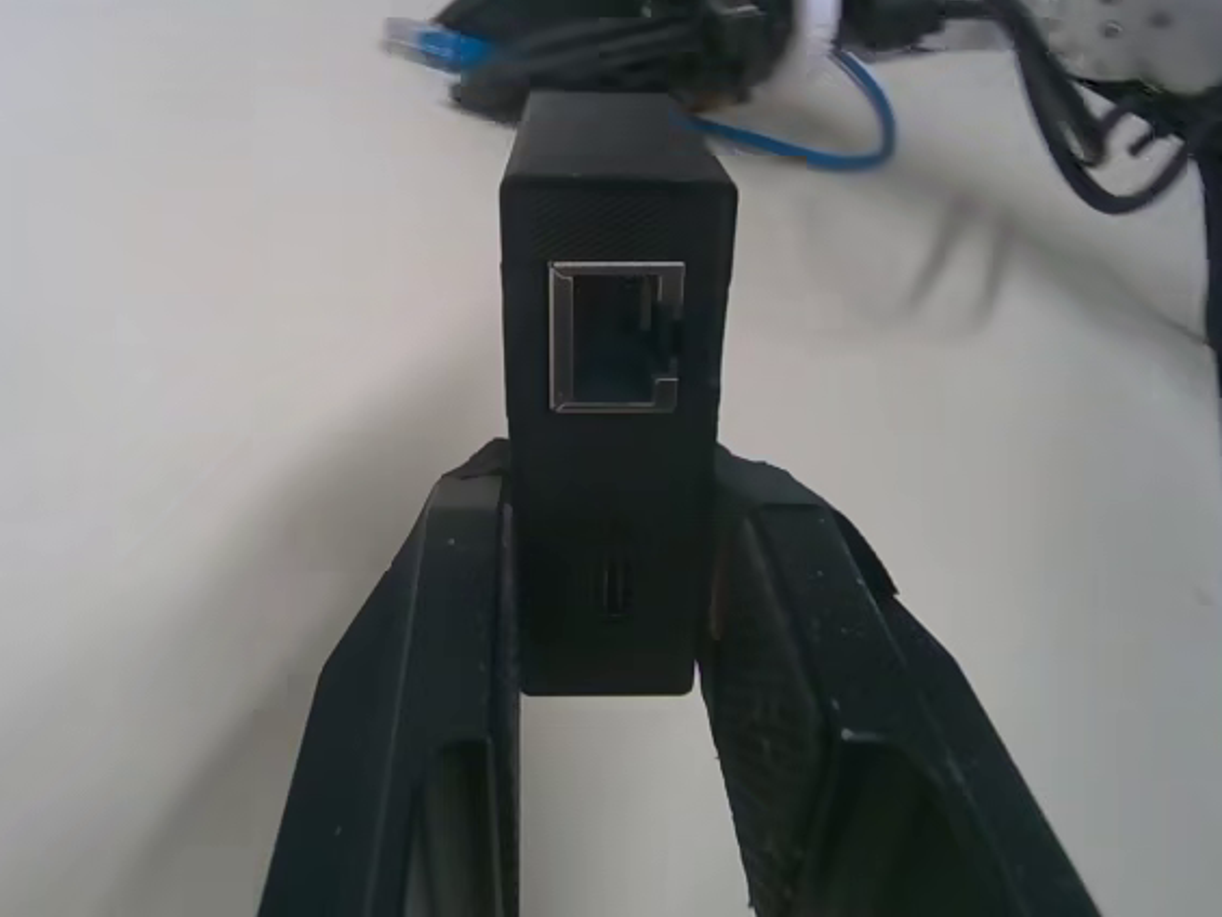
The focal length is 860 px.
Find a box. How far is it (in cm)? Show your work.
Pixel: (617, 386)
Edges: (507, 393), (719, 393)
Apparent size = 719 - 507 = 212 px
Physical size ≈ 2.0 cm
Distance = focal length * physical size / apparent size = 860 * 2.0 / 212 = 8.1 cm
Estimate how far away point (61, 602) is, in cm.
12.3
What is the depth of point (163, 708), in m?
0.118
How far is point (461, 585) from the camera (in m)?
0.070
